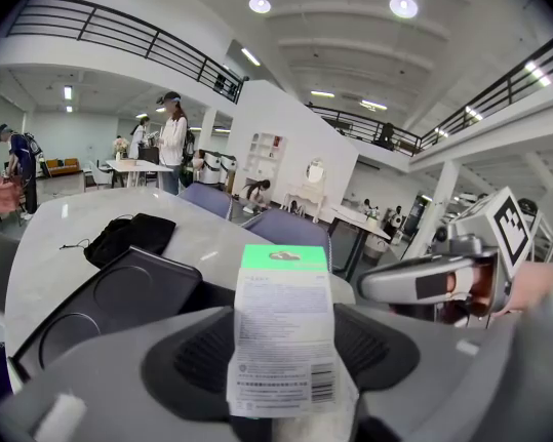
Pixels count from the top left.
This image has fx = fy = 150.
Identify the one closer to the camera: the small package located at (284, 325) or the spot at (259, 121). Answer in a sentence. Of the small package located at (284, 325) and the spot at (259, 121), the camera is closer to the small package located at (284, 325).
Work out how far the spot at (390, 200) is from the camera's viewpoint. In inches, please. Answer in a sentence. From the viewpoint of this photo, the spot at (390, 200) is 162.9 in away.
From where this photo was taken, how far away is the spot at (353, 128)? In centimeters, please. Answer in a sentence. In this image, the depth of the spot at (353, 128) is roughly 408.0 cm.
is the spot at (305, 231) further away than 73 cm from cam no
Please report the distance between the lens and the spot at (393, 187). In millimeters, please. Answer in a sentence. The depth of the spot at (393, 187) is 4069 mm.
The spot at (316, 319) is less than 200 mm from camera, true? yes
